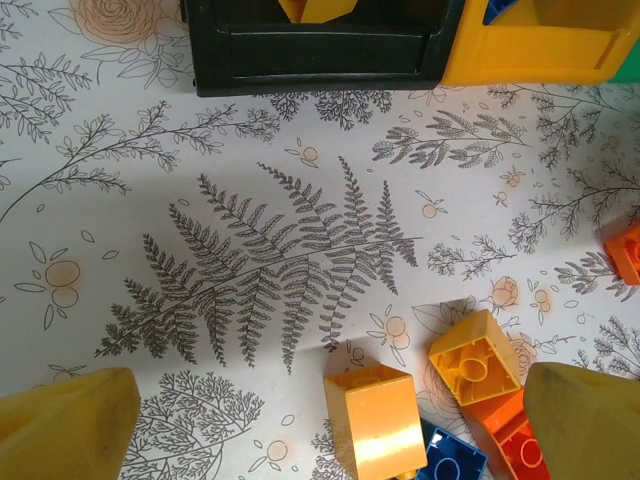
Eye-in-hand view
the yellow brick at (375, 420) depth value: 6.3 in
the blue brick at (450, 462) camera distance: 7.0 in
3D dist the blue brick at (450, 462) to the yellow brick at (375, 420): 2.0 in
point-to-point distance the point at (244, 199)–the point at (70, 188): 3.0 in
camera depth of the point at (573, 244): 9.6 in
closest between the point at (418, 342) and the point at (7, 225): The point at (7, 225)
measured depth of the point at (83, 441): 3.0 in
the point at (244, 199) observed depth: 7.5 in
